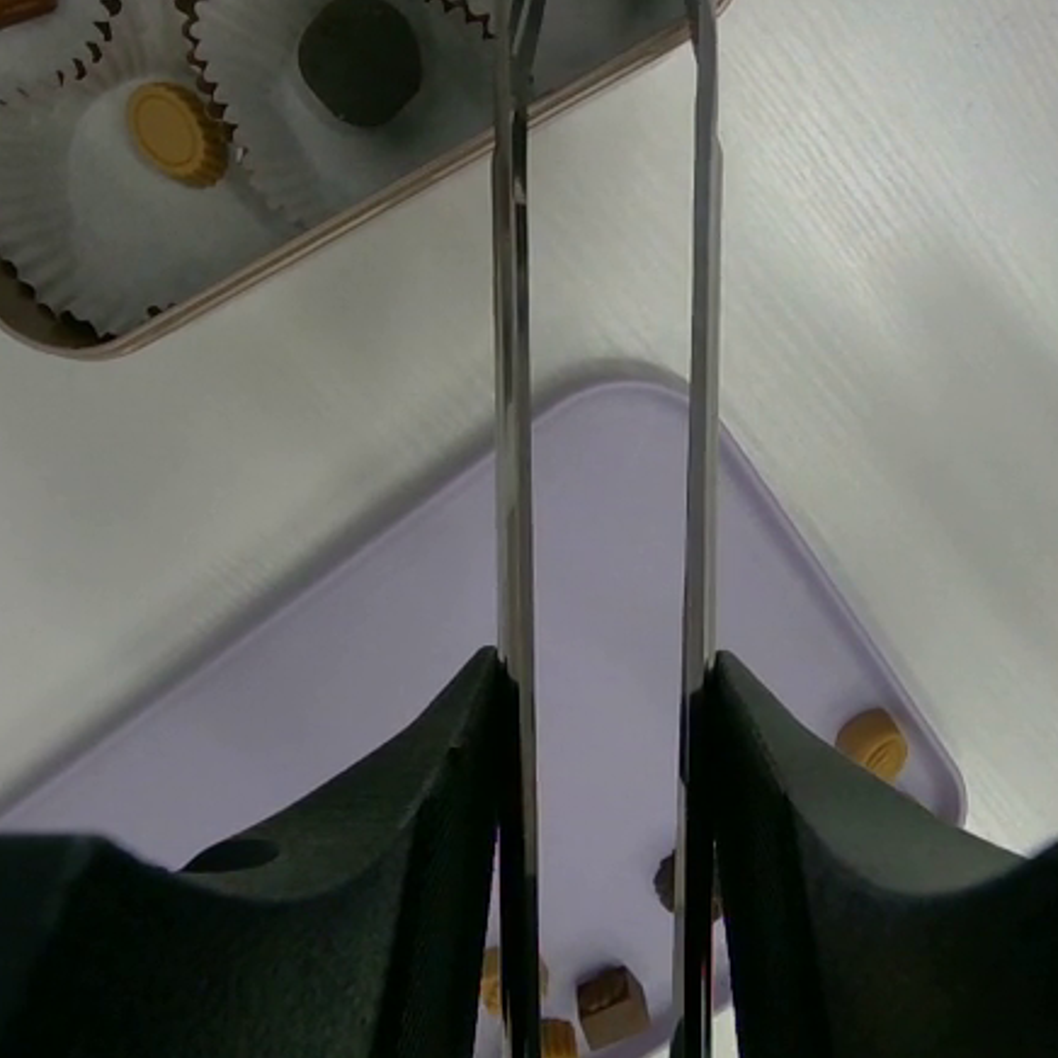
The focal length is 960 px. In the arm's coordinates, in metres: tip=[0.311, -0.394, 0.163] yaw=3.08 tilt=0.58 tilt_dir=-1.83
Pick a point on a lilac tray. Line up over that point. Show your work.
Lilac tray: pixel (319, 683)
Going straight down, the gripper lands at: (545, 469)
Error right in the picture ≈ -0.072 m
Error up in the picture ≈ -0.068 m
Picture right, in the arm's axes = (cos(yaw), sin(yaw)) = (cos(3.08), sin(3.08)) = (-0.998, 0.062)
Picture up, in the arm's axes = (-sin(yaw), cos(yaw)) = (-0.062, -0.998)
Move = error right · picture right + error up · picture up = -0.072 · (-0.998, 0.062) + (-0.068) · (-0.062, -0.998) = (0.076, 0.063) m
Target = tip + move = (0.311, -0.394) + (0.076, 0.063) = (0.387, -0.331) m
Length of the move = √(0.076² + 0.063²) = 0.099 m
Lined up before the move (within 0.02 m)? 0.099 ≥ 0.02, so no
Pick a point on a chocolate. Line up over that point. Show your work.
Chocolate: pixel (362, 64)
Going straight down, the gripper lands at: (545, 469)
Error right in the picture ≈ -0.044 m
Error up in the picture ≈ 0.106 m
Picture right, in the arm's axes = (cos(yaw), sin(yaw)) = (cos(3.08), sin(3.08)) = (-0.998, 0.062)
Picture up, in the arm's axes = (-sin(yaw), cos(yaw)) = (-0.062, -0.998)
Move = error right · picture right + error up · picture up = -0.044 · (-0.998, 0.062) + 0.106 · (-0.062, -0.998) = (0.037, -0.109) m
Target = tip + move = (0.311, -0.394) + (0.037, -0.109) = (0.348, -0.503) m
Length of the move = √(0.037² + (-0.109)²) = 0.115 m
Lined up before the move (within 0.02 m)? 0.115 ≥ 0.02, so no
